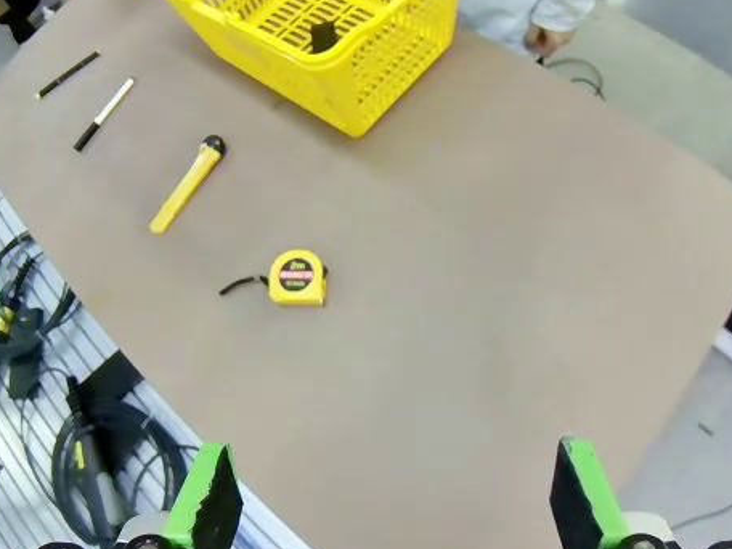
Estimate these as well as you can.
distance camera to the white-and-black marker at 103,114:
31.0 inches
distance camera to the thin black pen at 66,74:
33.5 inches
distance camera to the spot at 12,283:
35.1 inches
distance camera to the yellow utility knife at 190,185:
27.5 inches
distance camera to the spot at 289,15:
30.8 inches
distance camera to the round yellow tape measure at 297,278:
24.1 inches
